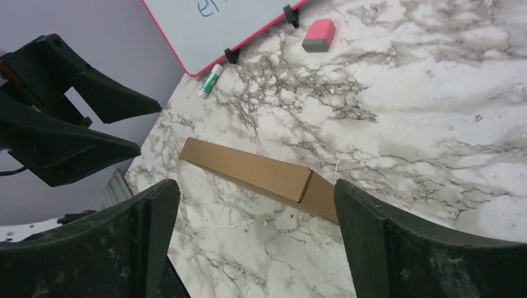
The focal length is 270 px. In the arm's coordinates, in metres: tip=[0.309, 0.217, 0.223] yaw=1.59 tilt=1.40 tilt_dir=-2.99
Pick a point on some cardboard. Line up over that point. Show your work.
Cardboard: pixel (282, 180)
Going straight down, the gripper lands at: (375, 237)
Error right in the picture ≈ -0.033 m
Error up in the picture ≈ 0.035 m
Picture right, in the arm's axes = (cos(yaw), sin(yaw)) = (cos(1.59), sin(1.59)) = (-0.019, 1.000)
Picture up, in the arm's axes = (-sin(yaw), cos(yaw)) = (-1.000, -0.019)
Move = error right · picture right + error up · picture up = -0.033 · (-0.019, 1.000) + 0.035 · (-1.000, -0.019) = (-0.034, -0.034) m
Target = tip + move = (0.309, 0.217) + (-0.034, -0.034) = (0.275, 0.183) m
Length of the move = √((-0.034)² + (-0.034)²) = 0.048 m
Lined up before the move (within 0.02 m)? 0.048 ≥ 0.02, so no
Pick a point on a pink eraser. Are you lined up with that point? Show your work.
Pink eraser: pixel (317, 40)
Going straight down, the gripper lands at: (375, 237)
Error right in the picture ≈ -0.023 m
Error up in the picture ≈ 0.305 m
Picture right, in the arm's axes = (cos(yaw), sin(yaw)) = (cos(1.59), sin(1.59)) = (-0.019, 1.000)
Picture up, in the arm's axes = (-sin(yaw), cos(yaw)) = (-1.000, -0.019)
Move = error right · picture right + error up · picture up = -0.023 · (-0.019, 1.000) + 0.305 · (-1.000, -0.019) = (-0.305, -0.029) m
Target = tip + move = (0.309, 0.217) + (-0.305, -0.029) = (0.004, 0.188) m
Length of the move = √((-0.305)² + (-0.029)²) = 0.306 m
Lined up (within 0.02 m)? 0.306 ≥ 0.02, so no
